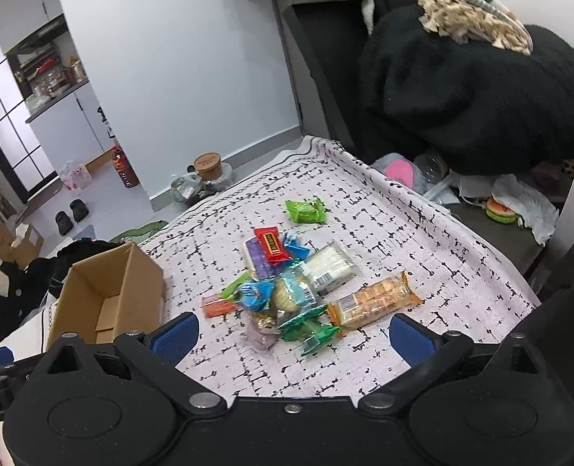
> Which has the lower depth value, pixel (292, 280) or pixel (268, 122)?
Pixel (292, 280).
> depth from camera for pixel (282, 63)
1.345 meters.
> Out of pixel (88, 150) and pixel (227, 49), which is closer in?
Pixel (227, 49).
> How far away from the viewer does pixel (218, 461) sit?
0.038 meters.
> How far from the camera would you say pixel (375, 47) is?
0.411 meters.
